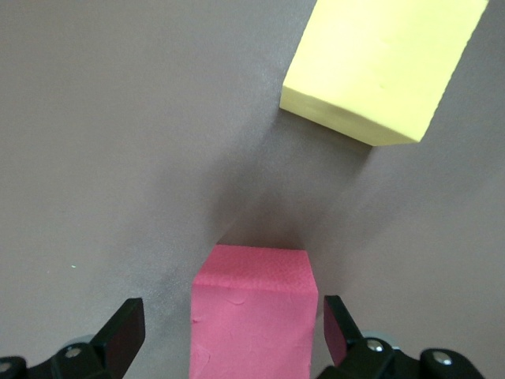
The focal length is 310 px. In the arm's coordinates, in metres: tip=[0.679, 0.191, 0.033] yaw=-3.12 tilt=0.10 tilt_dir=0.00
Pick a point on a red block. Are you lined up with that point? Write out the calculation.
Red block: at (253, 312)
Where the gripper would land: (234, 301)
Gap right in the picture ≈ 0.012 m
Gap up in the picture ≈ 0.005 m, after correcting for the viewing angle (in raw pixels, the point is below the landing spot)
Picture right, in the arm's axes = (cos(yaw), sin(yaw)) = (cos(-3.12), sin(-3.12)) = (-1.000, -0.022)
Picture up, in the arm's axes = (-sin(yaw), cos(yaw)) = (0.022, -1.000)
Move = gap right × picture right + gap up × picture up = 0.012 × (-1.000, -0.022) + 0.005 × (0.022, -1.000) = (-0.012, -0.005) m
New position = tip + move = (0.679, 0.191) + (-0.012, -0.005) = (0.667, 0.186) m
Length of the move = √((-0.012)² + (-0.005)²) = 0.013 m
Lined up (within 0.02 m)? 0.013 < 0.02, so yes
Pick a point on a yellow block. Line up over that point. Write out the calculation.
Yellow block: at (387, 63)
Where the gripper would land: (234, 301)
Gap right in the picture ≈ 0.067 m
Gap up in the picture ≈ 0.114 m
Picture right, in the arm's axes = (cos(yaw), sin(yaw)) = (cos(-3.12), sin(-3.12)) = (-1.000, -0.022)
Picture up, in the arm's axes = (-sin(yaw), cos(yaw)) = (0.022, -1.000)
Move = gap right × picture right + gap up × picture up = 0.067 × (-1.000, -0.022) + 0.114 × (0.022, -1.000) = (-0.064, -0.115) m
New position = tip + move = (0.679, 0.191) + (-0.064, -0.115) = (0.615, 0.076) m
Length of the move = √((-0.064)² + (-0.115)²) = 0.132 m
Lined up already (within 0.02 m)? 0.132 ≥ 0.02, so no
